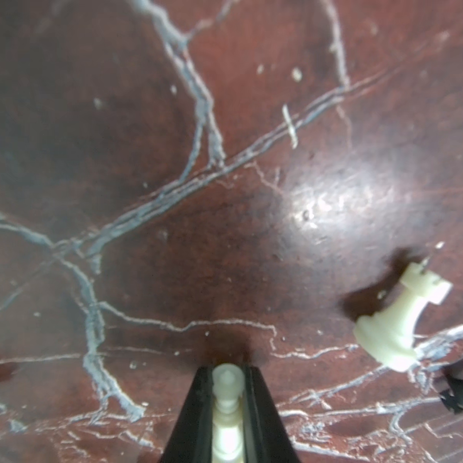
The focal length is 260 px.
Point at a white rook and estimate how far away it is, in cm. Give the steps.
Position in the image: (398, 321)
Opposite edges: (371, 356), (443, 278)
Size in pixels = √((443 − 371)² + (356 − 278)²) = 106 px
Real size ≈ 2.9 cm
Depth = focal length × real size / size in pixels = 260 × 2.9 / 106 = 7.1 cm
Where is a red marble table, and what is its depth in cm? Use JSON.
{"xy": [97, 120], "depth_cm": 5.9}
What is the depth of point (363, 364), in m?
0.102
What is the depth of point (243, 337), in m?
0.092
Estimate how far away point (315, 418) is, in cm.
11.7
